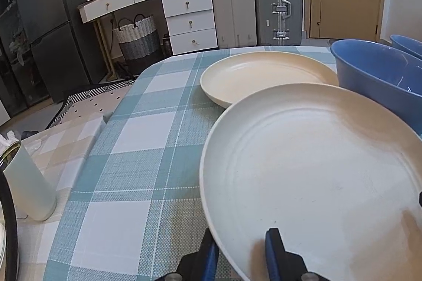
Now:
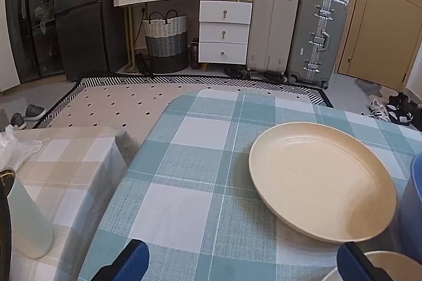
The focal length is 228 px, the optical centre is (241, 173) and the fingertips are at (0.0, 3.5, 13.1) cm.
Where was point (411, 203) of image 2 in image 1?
[344, 71]
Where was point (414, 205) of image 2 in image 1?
[347, 71]
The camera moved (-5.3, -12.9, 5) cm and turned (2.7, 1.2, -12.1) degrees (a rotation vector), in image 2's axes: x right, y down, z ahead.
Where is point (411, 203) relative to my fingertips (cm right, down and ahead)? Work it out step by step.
Match in image 1: (344, 71)
Lens distortion: too large to triangulate
Estimated depth ≈ 21.4 cm
Right of the camera ≈ 20.2 cm
Down from the camera ≈ 3.5 cm
Offset = (right, down, depth) - fingertips = (20.2, 3.5, 21.4) - (0.0, 3.5, 13.1) = (20.2, 0.0, 8.3) cm
Between the fingers? no
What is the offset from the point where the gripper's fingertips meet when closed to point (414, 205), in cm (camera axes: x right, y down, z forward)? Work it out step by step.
Match in image 1: (347, 71)
Lens distortion: too large to triangulate
Estimated depth ≈ 20.6 cm
Right of the camera ≈ 20.0 cm
Down from the camera ≈ 3.7 cm
Offset = (right, down, depth) - fingertips = (20.0, 3.7, 20.6) - (0.0, 3.5, 13.1) = (20.0, 0.2, 7.5) cm
Between the fingers? no
